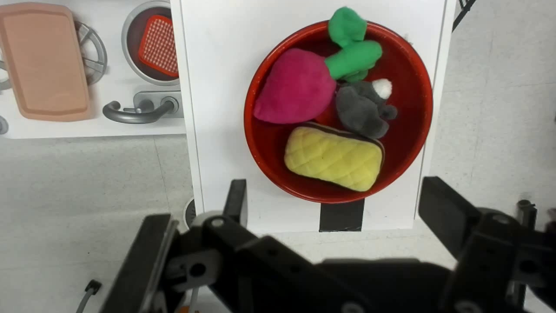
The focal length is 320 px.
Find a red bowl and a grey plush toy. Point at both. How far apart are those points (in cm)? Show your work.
Red bowl: at (410, 125), depth ~ 28.2 cm
Grey plush toy: at (362, 111), depth ~ 26.7 cm
Offset across the image ~ 4.8 cm
Depth offset = 28.2 - 26.7 = 1.5 cm
Straight-line distance = sqrt(offset across the image**2 + depth offset**2) = sqrt(4.8**2 + 1.5**2) = 5.0 cm
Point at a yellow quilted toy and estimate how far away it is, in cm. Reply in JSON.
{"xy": [334, 157], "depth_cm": 26.9}
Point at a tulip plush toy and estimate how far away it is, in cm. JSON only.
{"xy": [297, 87], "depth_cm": 25.4}
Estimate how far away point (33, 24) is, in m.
0.604
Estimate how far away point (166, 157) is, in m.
1.177
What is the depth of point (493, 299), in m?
0.071
